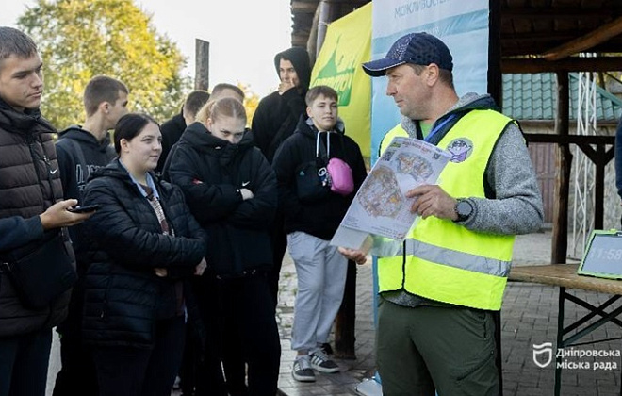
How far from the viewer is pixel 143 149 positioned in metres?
4.11

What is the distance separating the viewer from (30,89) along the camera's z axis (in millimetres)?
3193

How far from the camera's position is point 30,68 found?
3186mm

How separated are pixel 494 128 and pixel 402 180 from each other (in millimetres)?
368

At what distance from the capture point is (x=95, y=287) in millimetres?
3846

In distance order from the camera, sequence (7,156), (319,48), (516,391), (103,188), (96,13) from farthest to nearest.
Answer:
1. (96,13)
2. (319,48)
3. (516,391)
4. (103,188)
5. (7,156)

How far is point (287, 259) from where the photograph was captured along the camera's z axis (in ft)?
48.7

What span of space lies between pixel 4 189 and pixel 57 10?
32.3 meters

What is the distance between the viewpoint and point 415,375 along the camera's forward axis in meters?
3.04

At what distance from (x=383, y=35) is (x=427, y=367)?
2.69 meters

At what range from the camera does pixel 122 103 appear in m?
4.86

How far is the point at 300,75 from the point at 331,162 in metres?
1.28

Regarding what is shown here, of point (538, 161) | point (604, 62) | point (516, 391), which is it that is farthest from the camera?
point (538, 161)

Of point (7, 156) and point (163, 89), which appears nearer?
point (7, 156)

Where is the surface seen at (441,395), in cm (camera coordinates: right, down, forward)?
(46, 70, 291)

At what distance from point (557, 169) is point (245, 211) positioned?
25.0ft

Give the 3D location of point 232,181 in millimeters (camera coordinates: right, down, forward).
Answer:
(-469, -98, 4906)

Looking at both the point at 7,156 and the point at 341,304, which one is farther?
the point at 341,304

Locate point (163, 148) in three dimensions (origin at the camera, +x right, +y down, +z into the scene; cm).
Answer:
(-109, -37, 609)

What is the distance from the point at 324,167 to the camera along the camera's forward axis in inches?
226

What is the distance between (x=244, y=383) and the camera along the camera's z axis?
5277mm

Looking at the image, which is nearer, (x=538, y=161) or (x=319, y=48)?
(x=319, y=48)

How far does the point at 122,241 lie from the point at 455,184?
1.72 meters
